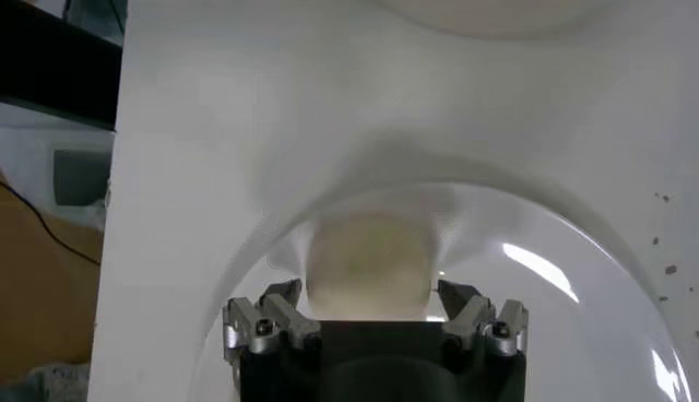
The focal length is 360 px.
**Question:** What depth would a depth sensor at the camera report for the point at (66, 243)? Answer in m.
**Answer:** 0.961 metres

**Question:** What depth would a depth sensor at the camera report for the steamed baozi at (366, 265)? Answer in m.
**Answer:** 0.245 metres

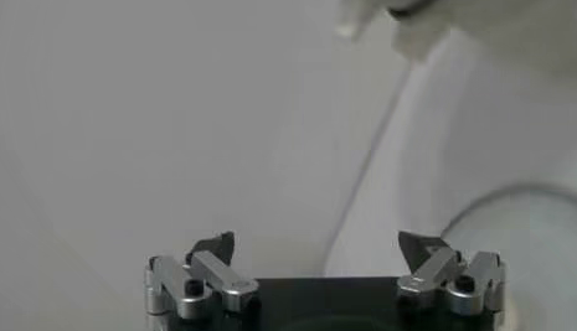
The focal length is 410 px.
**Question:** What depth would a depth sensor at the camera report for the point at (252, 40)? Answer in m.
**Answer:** 0.647 metres

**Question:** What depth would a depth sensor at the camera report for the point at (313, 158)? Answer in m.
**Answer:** 0.719 metres

